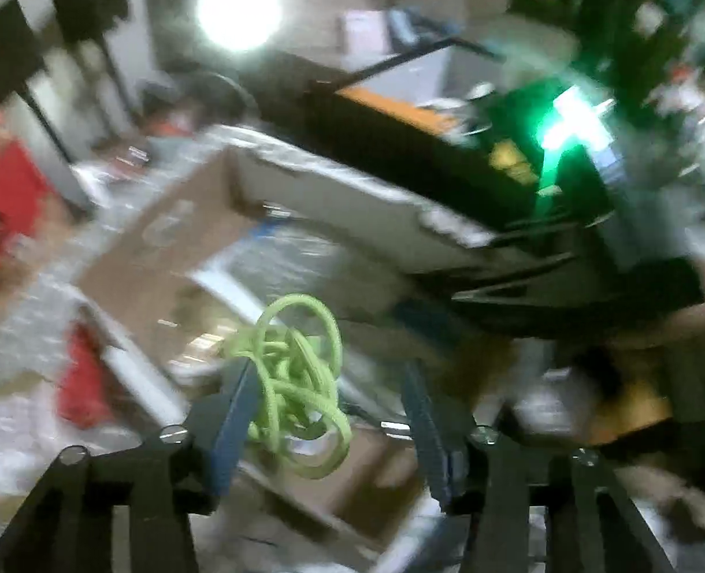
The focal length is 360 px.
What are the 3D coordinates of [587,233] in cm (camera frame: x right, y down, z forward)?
(9.4, -2.0, 11.9)

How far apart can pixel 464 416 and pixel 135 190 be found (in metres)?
0.380

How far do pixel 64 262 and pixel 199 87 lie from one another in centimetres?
64.3

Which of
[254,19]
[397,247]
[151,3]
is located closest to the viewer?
[397,247]

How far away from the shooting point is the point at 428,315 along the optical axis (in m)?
0.223

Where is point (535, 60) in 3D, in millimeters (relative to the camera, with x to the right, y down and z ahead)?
(259, -306, 371)

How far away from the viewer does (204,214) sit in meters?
0.271

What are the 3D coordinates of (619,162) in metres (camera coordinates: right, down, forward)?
(0.098, -0.044, 0.097)

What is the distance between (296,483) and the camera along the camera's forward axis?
17.8 cm

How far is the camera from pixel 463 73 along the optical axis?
1.508 feet

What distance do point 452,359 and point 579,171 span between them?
0.131 m

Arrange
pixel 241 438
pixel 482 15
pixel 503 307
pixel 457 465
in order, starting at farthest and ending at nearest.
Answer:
pixel 482 15, pixel 503 307, pixel 241 438, pixel 457 465

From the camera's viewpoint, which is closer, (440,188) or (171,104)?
(440,188)

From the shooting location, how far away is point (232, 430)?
8.7 cm

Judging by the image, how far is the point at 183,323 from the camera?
20.9 centimetres

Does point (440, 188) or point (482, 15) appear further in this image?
point (482, 15)

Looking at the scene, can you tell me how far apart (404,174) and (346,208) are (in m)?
0.130

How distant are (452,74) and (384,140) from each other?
26.9 centimetres

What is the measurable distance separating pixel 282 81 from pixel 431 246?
1.497 ft

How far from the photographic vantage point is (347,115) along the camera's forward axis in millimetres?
338

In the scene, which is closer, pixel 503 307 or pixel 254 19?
pixel 503 307

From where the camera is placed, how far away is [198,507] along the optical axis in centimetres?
6.5

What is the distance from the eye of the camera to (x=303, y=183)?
0.249 m
